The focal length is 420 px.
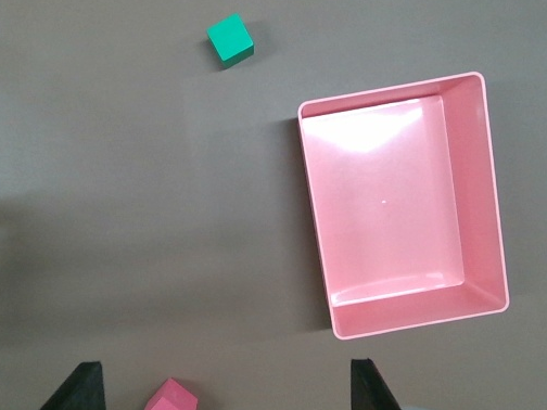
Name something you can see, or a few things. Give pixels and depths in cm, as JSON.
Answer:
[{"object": "pink bin", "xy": [492, 184], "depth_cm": 56.5}]

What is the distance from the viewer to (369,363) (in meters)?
0.141

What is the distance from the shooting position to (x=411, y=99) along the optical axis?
0.639 metres

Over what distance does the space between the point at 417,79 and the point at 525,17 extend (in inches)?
7.08

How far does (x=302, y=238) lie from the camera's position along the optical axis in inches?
25.75

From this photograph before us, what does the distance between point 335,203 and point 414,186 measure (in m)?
0.123

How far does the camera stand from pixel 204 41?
24.32 inches

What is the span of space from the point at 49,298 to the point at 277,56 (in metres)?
0.516

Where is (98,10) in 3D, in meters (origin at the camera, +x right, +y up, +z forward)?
(-0.257, 0.286, 0.606)

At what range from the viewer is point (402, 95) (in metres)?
0.606

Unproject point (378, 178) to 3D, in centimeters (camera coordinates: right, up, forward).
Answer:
(15.9, 4.0, 65.0)

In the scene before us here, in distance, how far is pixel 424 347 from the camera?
2.235 feet

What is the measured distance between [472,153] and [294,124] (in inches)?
9.99

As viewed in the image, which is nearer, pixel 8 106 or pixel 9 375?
pixel 8 106

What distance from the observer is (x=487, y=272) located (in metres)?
0.612

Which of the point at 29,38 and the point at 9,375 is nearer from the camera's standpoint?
the point at 29,38

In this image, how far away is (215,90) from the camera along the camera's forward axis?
0.626 metres
